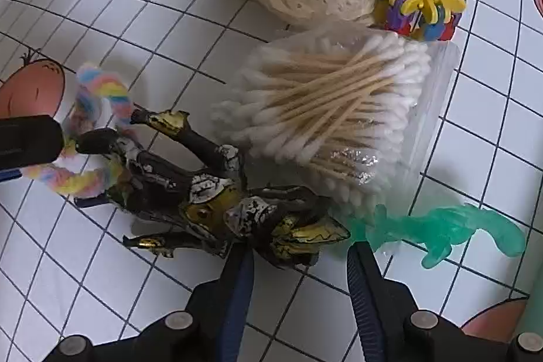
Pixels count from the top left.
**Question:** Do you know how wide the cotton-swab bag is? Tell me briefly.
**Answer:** Looks like 7.1 cm.

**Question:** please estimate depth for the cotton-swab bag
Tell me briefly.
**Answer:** 13.6 cm, roughly.

